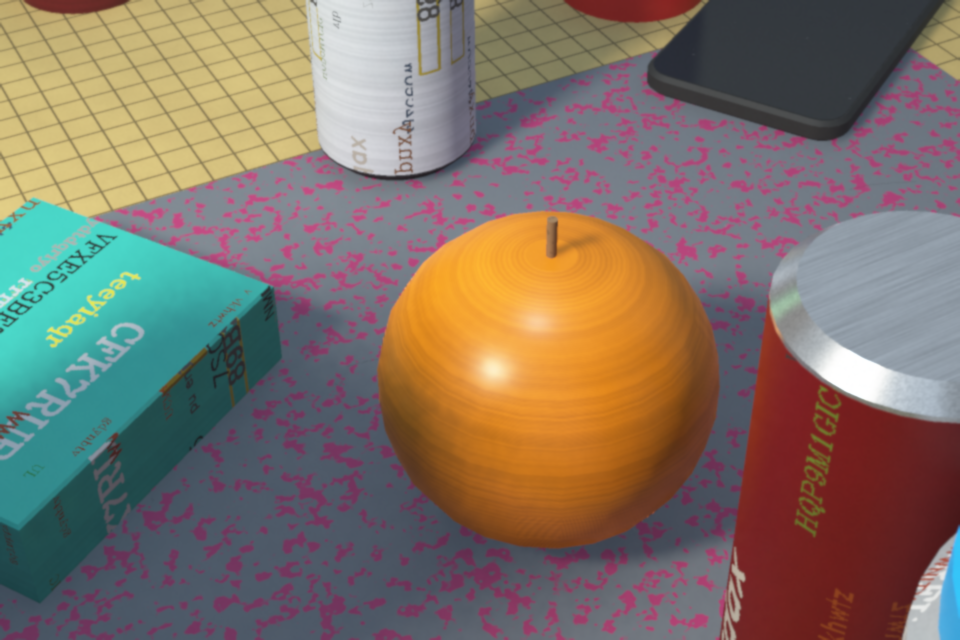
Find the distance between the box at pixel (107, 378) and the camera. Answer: 40.6 centimeters
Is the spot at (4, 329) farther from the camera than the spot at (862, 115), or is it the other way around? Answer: the spot at (862, 115)
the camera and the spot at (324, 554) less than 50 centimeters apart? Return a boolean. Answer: true
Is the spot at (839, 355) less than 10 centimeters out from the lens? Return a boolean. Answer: false
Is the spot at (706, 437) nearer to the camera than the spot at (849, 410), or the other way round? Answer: the spot at (849, 410)
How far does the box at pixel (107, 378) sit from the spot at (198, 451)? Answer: 3.4 centimeters
